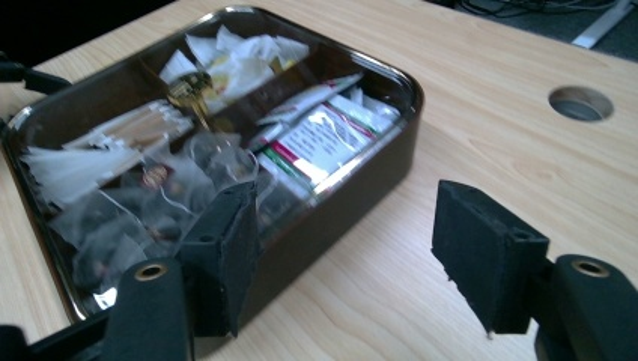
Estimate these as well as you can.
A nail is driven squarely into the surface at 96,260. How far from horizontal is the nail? 56 degrees
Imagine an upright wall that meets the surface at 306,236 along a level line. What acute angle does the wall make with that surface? 0 degrees
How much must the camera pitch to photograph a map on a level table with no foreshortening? 38 degrees
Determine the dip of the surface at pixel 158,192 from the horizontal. 20 degrees
